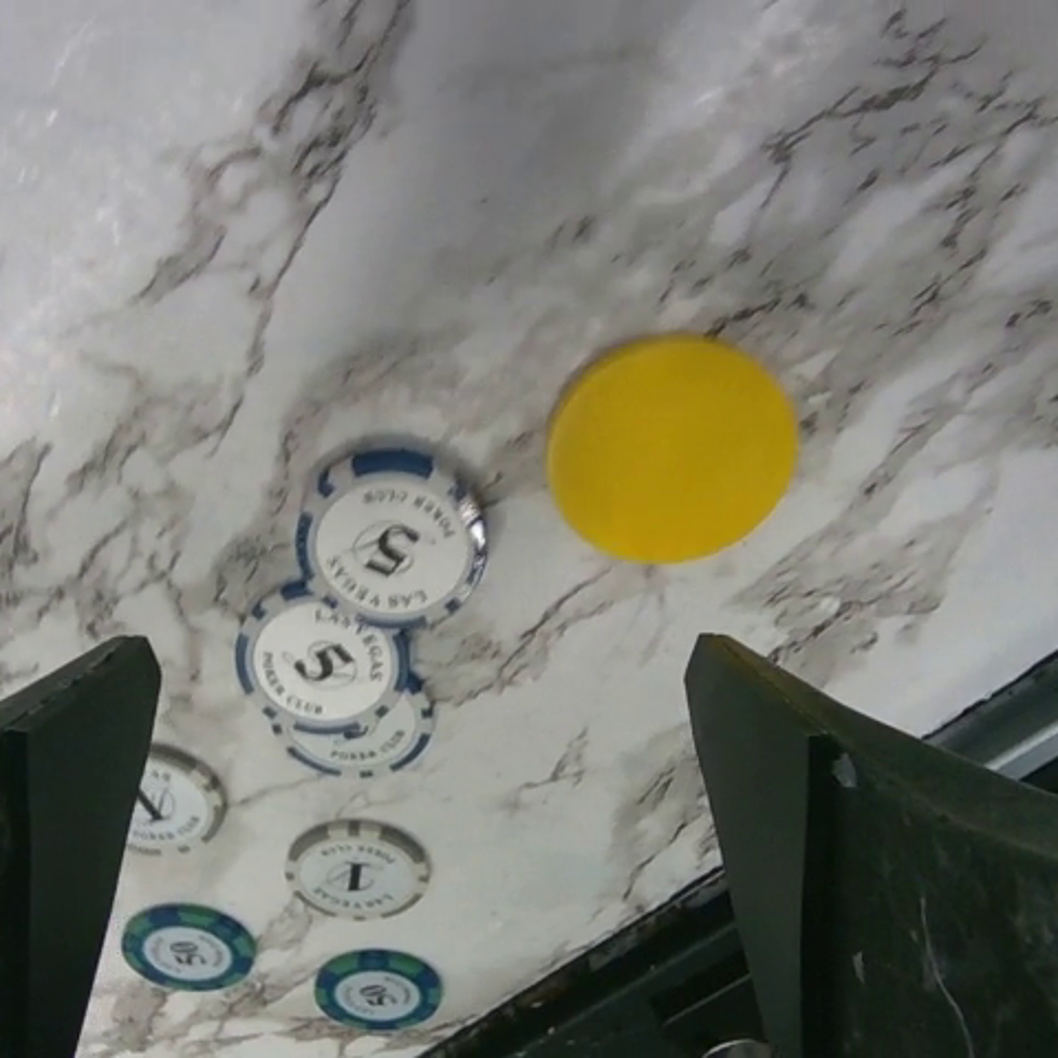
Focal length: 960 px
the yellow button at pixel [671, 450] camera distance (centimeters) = 19.2
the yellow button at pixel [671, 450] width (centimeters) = 4.9
